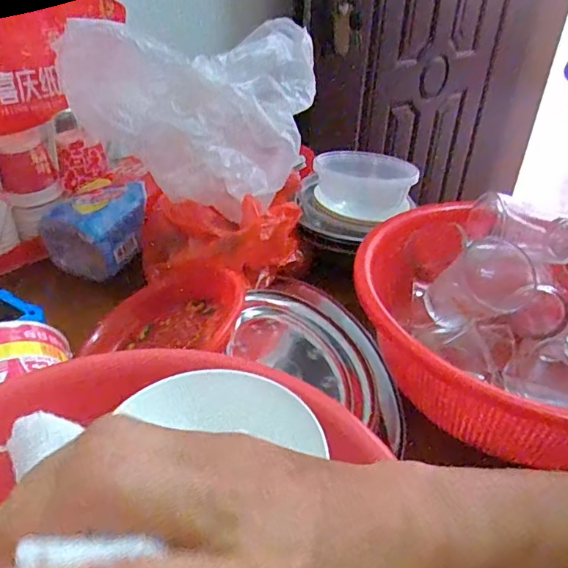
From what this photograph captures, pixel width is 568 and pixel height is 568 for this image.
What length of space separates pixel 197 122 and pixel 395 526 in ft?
1.34

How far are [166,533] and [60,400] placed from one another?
0.783ft

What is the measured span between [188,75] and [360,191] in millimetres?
240

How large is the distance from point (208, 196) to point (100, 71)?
152 mm

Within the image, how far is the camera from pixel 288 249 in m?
0.57

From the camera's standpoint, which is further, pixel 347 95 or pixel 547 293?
pixel 347 95

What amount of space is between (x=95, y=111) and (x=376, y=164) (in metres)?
0.31

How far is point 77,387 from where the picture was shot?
343 mm

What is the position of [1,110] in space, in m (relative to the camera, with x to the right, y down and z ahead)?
(-0.278, -0.171, 0.524)

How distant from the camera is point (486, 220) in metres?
0.49

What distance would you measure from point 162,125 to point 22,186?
221 millimetres

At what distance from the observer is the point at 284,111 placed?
540 mm

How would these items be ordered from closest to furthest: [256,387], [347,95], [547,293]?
[256,387] → [547,293] → [347,95]

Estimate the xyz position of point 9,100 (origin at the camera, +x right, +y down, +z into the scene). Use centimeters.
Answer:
(-27.1, -18.1, 52.6)

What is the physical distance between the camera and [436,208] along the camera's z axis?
0.51m

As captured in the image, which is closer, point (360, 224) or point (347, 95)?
point (360, 224)

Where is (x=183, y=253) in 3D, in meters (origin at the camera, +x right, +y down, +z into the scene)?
(-0.099, -0.030, 0.527)

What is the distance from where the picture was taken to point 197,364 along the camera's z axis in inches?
14.11

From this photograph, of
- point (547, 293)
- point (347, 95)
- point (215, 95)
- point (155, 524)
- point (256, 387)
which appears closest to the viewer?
point (155, 524)

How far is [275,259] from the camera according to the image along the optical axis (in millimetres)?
565

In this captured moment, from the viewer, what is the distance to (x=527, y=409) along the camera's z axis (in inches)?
12.86

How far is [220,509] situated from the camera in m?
0.14

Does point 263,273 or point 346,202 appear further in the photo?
point 346,202
